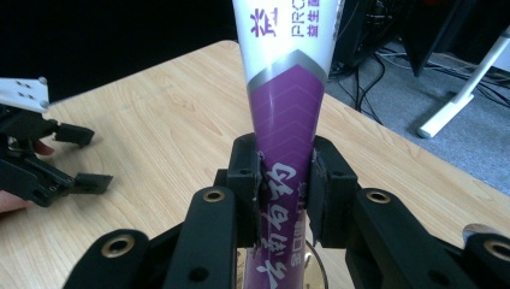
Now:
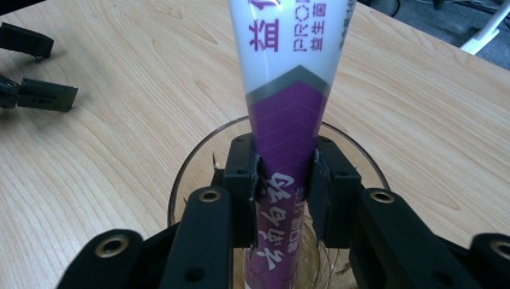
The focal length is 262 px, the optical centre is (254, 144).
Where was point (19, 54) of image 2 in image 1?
[67, 144]
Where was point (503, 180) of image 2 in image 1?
hidden
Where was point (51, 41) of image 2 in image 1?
[92, 133]
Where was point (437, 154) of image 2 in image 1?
hidden
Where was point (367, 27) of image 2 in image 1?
[341, 122]
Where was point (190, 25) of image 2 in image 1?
[201, 118]
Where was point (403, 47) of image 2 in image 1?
[369, 141]
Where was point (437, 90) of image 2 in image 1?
[394, 181]
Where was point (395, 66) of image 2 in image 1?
[362, 158]
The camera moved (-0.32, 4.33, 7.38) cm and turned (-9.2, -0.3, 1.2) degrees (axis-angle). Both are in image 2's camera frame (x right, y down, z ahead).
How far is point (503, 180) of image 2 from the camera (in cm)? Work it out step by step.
In image 1: hidden, so can't triangulate
Depth by eye ≈ 20.6 cm
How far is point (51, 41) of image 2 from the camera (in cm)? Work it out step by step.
In image 1: (92, 133)
Lens distortion: small
Corrected for the turn = (92, 133) rotated by (9.2, 0.3, -1.2) degrees = (90, 94)
Parallax in y = 94 - 41 = 53 px
Pixels from centre = 94 - 144 = -50 px
Depth = (focal length · move down - pixels from centre · move ahead) / parallax = (262 · 4.33 - (-50) · 7.38) / 53 = (1134.46 - (-369)) / 53 = 1503.46 / 53 = 28.4 cm
